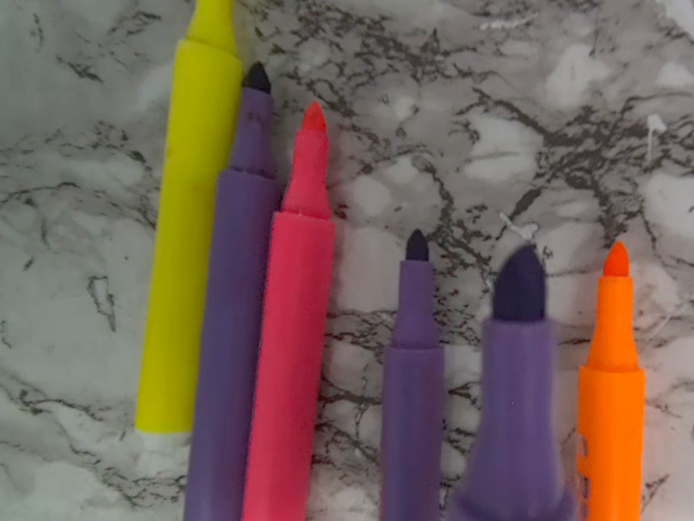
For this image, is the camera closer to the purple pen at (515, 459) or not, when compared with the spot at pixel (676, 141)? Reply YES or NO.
YES.

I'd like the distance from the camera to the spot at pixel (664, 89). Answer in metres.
That's 0.108m.

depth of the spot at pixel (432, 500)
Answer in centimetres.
The spot at pixel (432, 500) sits about 12.3cm away.

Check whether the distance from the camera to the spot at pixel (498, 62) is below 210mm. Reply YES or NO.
YES.

